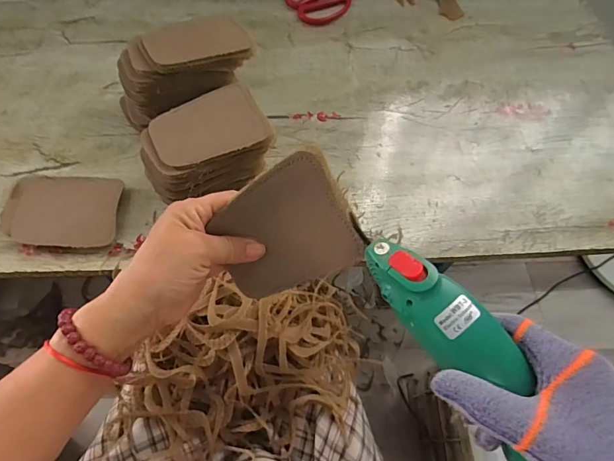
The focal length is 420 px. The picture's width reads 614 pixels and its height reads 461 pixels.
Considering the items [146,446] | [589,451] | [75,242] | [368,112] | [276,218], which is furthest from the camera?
[368,112]

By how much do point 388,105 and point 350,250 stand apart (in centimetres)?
36.5

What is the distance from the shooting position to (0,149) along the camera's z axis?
51.9 cm

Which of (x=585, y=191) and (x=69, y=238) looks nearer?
(x=69, y=238)

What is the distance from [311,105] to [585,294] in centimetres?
88.9

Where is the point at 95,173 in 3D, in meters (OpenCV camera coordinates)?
(-0.265, -0.071, 0.508)

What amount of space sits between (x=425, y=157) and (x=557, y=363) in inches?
14.27

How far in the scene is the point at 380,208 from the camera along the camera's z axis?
515mm

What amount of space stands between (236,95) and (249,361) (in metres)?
0.288

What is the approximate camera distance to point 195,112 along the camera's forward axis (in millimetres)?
457

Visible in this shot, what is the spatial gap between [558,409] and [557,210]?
37.2 cm

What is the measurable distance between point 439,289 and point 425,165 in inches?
13.02

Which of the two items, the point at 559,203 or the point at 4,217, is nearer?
the point at 4,217

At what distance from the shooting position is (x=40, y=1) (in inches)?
25.90

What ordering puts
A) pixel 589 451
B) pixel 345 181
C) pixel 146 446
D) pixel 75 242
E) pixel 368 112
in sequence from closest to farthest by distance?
pixel 589 451
pixel 146 446
pixel 75 242
pixel 345 181
pixel 368 112

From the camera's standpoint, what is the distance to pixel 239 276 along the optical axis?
0.330 meters

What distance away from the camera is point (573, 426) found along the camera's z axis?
21.9 cm

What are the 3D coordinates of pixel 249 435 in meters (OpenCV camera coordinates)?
(-0.058, 0.207, 0.418)

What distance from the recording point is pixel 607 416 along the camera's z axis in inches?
8.61

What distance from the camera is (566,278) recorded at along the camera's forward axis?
1.086 meters

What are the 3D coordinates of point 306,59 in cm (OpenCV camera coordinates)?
(-0.1, -25.9, 63.2)

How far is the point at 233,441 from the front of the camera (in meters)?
0.409

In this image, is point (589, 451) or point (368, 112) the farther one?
point (368, 112)
